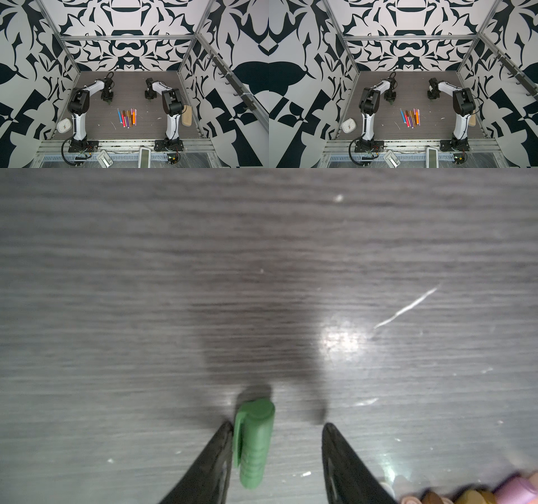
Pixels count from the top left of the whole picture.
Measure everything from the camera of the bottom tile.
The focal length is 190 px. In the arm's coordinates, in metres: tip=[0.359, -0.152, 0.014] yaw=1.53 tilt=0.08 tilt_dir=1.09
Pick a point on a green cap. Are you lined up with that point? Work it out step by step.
Green cap: at (254, 444)
Where the gripper would land: (273, 428)
Error right in the image ≈ -0.009 m
Error up in the image ≈ 0.006 m (measured in the arm's xy plane; from this camera angle, the point appears below the landing spot)
Image right, in the arm's axes = (cos(yaw), sin(yaw)) = (cos(1.53), sin(1.53)) = (0.041, 0.999)
Image up, in the arm's axes = (-sin(yaw), cos(yaw)) = (-0.999, 0.041)
Move = error right × image right + error up × image up = -0.009 × (0.041, 0.999) + 0.006 × (-0.999, 0.041) = (-0.006, -0.009) m
Goal = tip + move = (0.359, -0.152) + (-0.006, -0.009) = (0.353, -0.161) m
Distance to move = √((-0.006)² + (-0.009)²) = 0.011 m
Lined up (within 0.02 m)? 0.011 < 0.02, so yes
